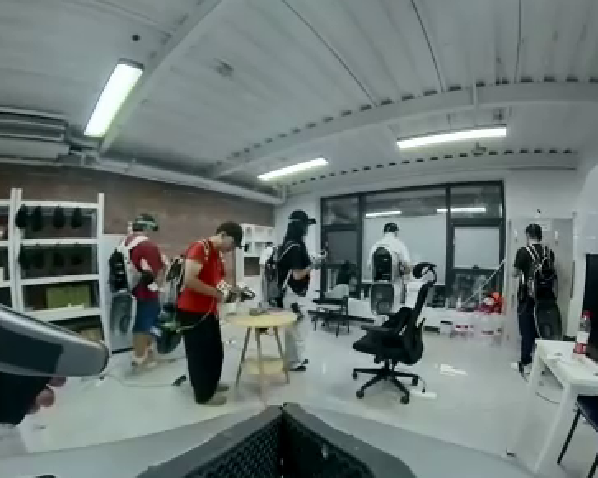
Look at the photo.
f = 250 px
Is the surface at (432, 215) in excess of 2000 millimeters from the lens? yep
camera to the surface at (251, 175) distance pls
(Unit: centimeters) Looks like 475.8 centimeters.
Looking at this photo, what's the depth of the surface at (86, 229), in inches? I'd say 97.0 inches.
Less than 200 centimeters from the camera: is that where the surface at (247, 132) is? nope
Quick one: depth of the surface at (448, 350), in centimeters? Around 283.9 centimeters.
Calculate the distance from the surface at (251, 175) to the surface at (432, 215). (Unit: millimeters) roughly 3365 millimeters
